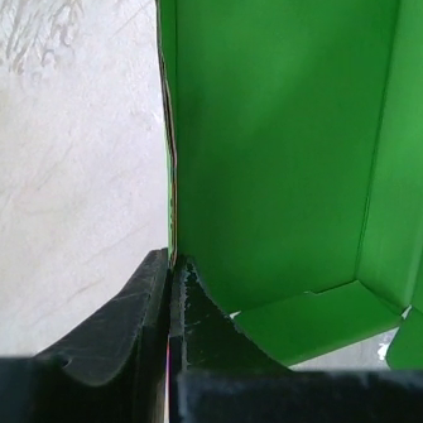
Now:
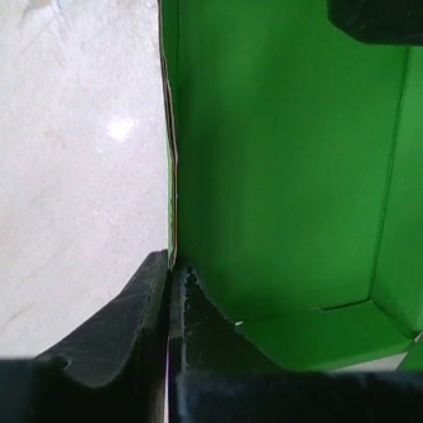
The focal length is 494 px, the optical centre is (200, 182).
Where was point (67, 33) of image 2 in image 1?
hidden
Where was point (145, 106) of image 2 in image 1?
hidden
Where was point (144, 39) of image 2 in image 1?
hidden
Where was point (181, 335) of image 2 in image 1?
on the gripper
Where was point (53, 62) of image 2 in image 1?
[147, 44]
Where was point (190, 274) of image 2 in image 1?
on the gripper
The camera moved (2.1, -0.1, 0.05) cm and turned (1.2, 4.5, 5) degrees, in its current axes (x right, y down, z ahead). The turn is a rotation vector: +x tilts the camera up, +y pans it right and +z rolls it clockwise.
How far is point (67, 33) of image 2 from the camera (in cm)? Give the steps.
Same point in image 1: hidden, so can't triangulate
Depth by eye: about 23.7 cm
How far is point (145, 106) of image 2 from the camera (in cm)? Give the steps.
Same point in image 1: hidden, so can't triangulate
Depth by eye: about 22.4 cm
